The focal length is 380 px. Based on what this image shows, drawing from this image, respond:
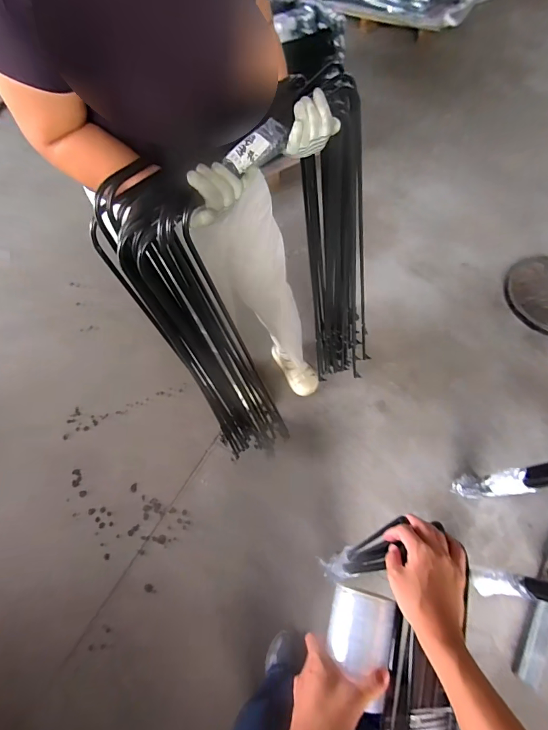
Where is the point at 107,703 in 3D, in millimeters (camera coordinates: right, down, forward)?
(-483, 987, 1107)

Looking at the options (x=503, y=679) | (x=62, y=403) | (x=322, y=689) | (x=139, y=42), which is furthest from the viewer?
(x=62, y=403)

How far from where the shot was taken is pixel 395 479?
1317 mm

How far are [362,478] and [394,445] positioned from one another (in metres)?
0.17

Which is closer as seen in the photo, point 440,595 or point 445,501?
point 440,595

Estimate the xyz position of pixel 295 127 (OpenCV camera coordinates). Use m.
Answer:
(0.033, -0.367, 0.588)

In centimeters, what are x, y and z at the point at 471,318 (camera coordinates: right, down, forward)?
(85.1, -20.0, 164.3)

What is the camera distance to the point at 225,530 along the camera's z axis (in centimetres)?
125.5

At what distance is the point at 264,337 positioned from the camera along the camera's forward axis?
1458mm

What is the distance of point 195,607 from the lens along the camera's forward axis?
1.18 m

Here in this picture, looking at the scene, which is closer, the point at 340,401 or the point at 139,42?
the point at 139,42

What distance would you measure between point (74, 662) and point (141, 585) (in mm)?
266

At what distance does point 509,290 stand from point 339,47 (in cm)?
127.5

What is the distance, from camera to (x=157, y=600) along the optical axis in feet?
3.94

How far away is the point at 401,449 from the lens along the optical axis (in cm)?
135.1

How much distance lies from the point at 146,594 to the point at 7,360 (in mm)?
1160

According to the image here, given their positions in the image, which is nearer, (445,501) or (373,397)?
(445,501)

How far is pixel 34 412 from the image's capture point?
4.980 ft

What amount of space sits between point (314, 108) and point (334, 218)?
0.30 metres

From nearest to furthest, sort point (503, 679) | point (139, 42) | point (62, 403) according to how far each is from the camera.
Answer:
point (139, 42) → point (503, 679) → point (62, 403)

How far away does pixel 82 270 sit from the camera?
6.088 feet

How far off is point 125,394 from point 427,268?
4.826ft

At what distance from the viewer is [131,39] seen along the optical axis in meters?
0.50
